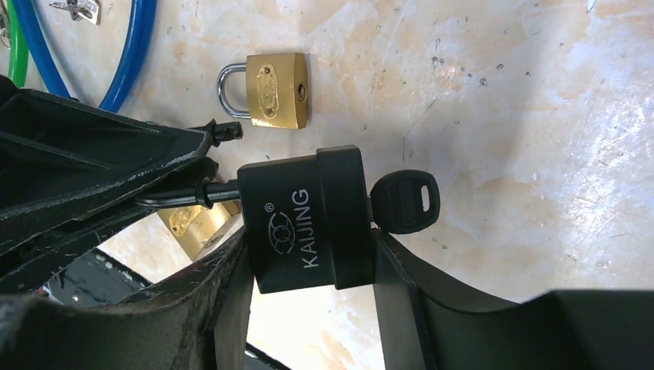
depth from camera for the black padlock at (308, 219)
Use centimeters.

12.5 centimeters

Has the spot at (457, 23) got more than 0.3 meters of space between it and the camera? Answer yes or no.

no

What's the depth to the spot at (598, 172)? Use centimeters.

12.1 centimeters

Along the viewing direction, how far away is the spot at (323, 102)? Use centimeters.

16.9 centimeters

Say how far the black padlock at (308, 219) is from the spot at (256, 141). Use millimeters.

90 millimeters

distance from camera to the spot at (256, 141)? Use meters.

0.198 meters

